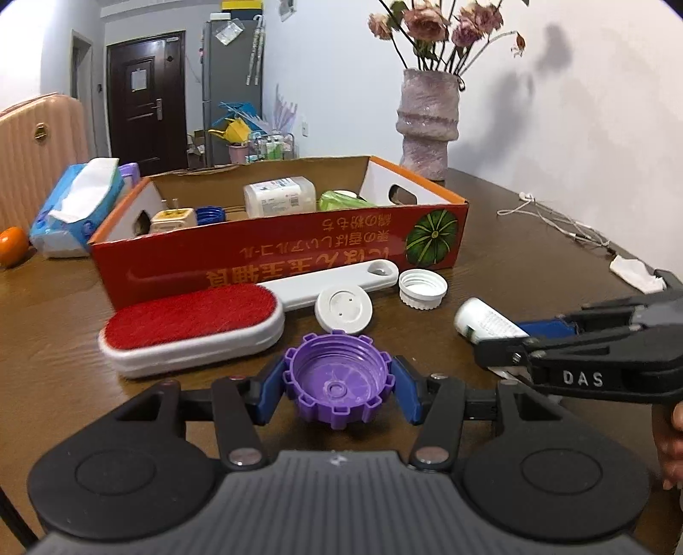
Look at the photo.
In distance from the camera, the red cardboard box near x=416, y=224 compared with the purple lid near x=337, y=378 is farther.
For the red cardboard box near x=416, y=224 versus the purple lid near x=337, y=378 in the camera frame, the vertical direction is up.
